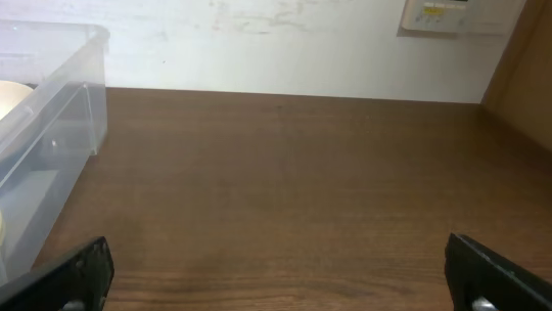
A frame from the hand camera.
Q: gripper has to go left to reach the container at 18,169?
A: Yep
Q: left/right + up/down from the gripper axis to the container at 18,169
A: Move 178 mm left and 48 mm down.
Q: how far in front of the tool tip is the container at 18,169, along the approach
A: Still 126 mm.
